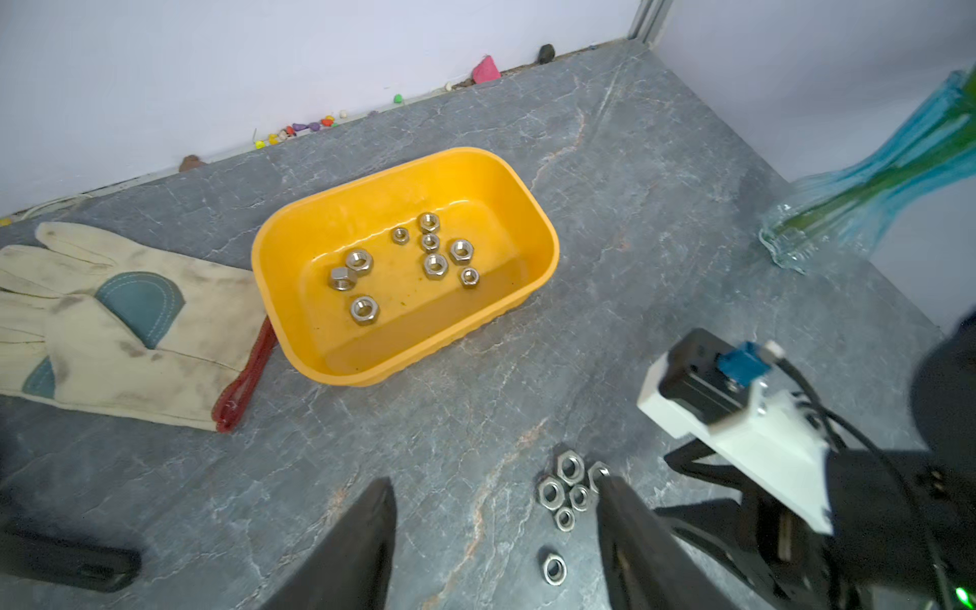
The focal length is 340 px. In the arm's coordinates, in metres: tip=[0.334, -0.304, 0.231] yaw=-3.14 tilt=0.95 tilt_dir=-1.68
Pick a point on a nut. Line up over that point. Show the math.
Nut: pixel (550, 486)
Where the gripper would land: (453, 491)
Offset right in the picture ≈ 0.083 m
Offset up in the picture ≈ 0.004 m
Picture right, in the arm's axes = (cos(yaw), sin(yaw)) = (cos(-3.14), sin(-3.14)) = (-1.000, -0.002)
Picture up, in the arm's axes = (-sin(yaw), cos(yaw)) = (0.002, -1.000)
Move = offset right × picture right + offset up × picture up = 0.083 × (-1.000, -0.002) + 0.004 × (0.002, -1.000) = (-0.083, -0.004) m
Goal = tip + move = (0.334, -0.304) + (-0.083, -0.004) = (0.251, -0.308) m
Length of the move = √((-0.083)² + (-0.004)²) = 0.083 m
Lined up before the move (within 0.02 m)? 0.083 ≥ 0.02, so no
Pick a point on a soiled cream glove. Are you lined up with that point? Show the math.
Soiled cream glove: pixel (137, 329)
Where the gripper would land: (453, 491)
Offset right in the picture ≈ -0.276 m
Offset up in the picture ≈ 0.115 m
Picture right, in the arm's axes = (cos(yaw), sin(yaw)) = (cos(-3.14), sin(-3.14)) = (-1.000, -0.002)
Picture up, in the arm's axes = (-sin(yaw), cos(yaw)) = (0.002, -1.000)
Move = offset right × picture right + offset up × picture up = -0.276 × (-1.000, -0.002) + 0.115 × (0.002, -1.000) = (0.276, -0.114) m
Goal = tip + move = (0.334, -0.304) + (0.276, -0.114) = (0.610, -0.418) m
Length of the move = √(0.276² + (-0.114)²) = 0.299 m
Lined up (within 0.02 m)? 0.299 ≥ 0.02, so no
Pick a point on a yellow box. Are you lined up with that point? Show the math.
Yellow box: pixel (462, 185)
Where the gripper would land: (453, 491)
Offset right in the picture ≈ -0.006 m (as if seen from straight overhead; perspective puts the point's pixel right of the landing spot)
Offset up in the picture ≈ 0.283 m
Picture right, in the arm's axes = (cos(yaw), sin(yaw)) = (cos(-3.14), sin(-3.14)) = (-1.000, -0.002)
Picture up, in the arm's axes = (-sin(yaw), cos(yaw)) = (0.002, -1.000)
Move = offset right × picture right + offset up × picture up = -0.006 × (-1.000, -0.002) + 0.283 × (0.002, -1.000) = (0.007, -0.283) m
Goal = tip + move = (0.334, -0.304) + (0.007, -0.283) = (0.341, -0.587) m
Length of the move = √(0.007² + (-0.283)²) = 0.283 m
Lined up (within 0.02 m)? 0.283 ≥ 0.02, so no
